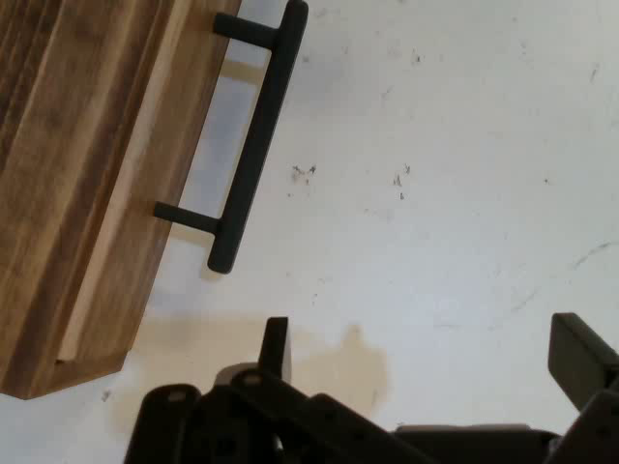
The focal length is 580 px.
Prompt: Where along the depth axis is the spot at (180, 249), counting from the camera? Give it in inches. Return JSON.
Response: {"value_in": 16.6}

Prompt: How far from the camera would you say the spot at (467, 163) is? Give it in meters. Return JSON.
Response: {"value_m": 0.433}

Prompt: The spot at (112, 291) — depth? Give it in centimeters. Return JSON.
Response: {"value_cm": 33.1}

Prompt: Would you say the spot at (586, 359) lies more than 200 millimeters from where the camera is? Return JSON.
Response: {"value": false}

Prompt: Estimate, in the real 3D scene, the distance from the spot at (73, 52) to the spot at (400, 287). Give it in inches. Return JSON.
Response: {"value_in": 10.1}

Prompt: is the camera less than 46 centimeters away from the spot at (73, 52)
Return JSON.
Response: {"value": true}

